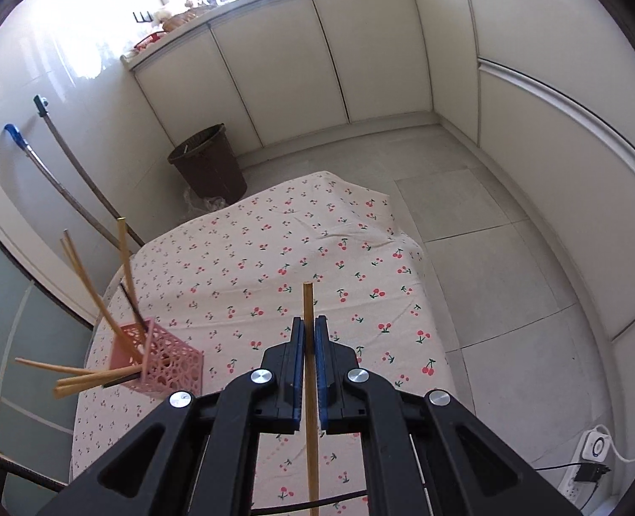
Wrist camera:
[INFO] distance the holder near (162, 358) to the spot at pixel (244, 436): 234 mm
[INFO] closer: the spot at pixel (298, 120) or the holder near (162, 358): the holder near (162, 358)
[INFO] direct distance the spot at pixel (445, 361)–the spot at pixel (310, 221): 275 mm
